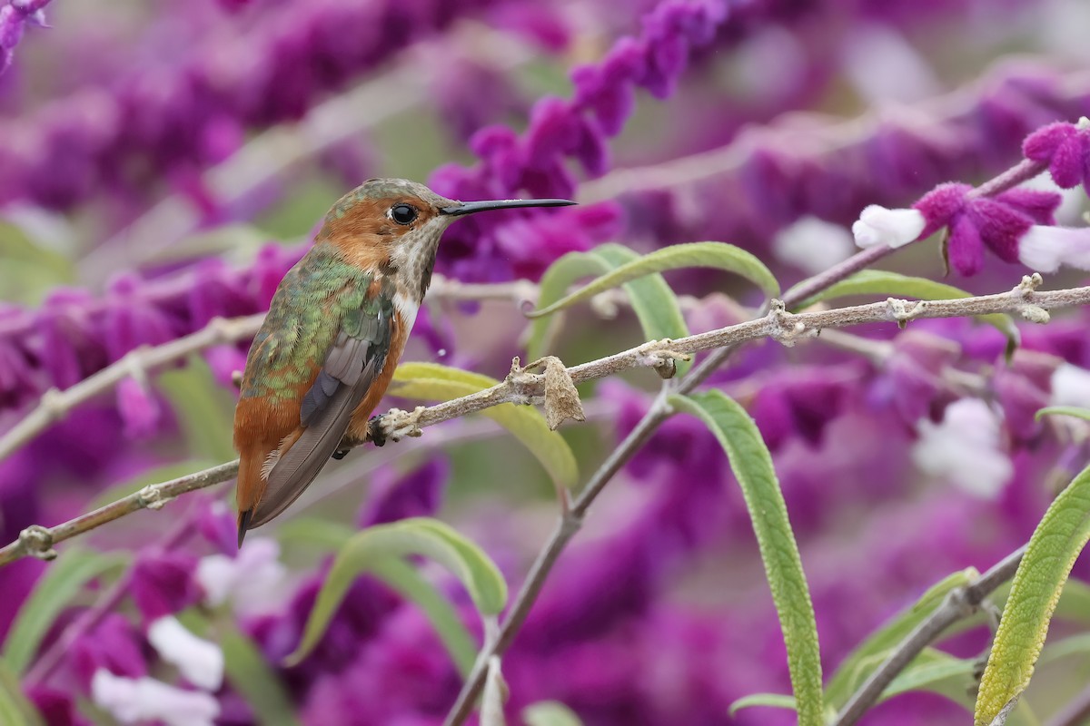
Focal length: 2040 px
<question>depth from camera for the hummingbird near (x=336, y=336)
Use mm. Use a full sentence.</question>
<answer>From the viewpoint of this photo, the hummingbird near (x=336, y=336) is 270 millimetres away.</answer>
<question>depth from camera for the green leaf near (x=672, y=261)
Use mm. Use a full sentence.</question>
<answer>From the viewpoint of this photo, the green leaf near (x=672, y=261) is 254 millimetres away.</answer>
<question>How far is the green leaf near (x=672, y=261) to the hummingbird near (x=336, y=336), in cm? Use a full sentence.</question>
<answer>In the real scene, the green leaf near (x=672, y=261) and the hummingbird near (x=336, y=336) are separated by 5 centimetres, point to point.</answer>
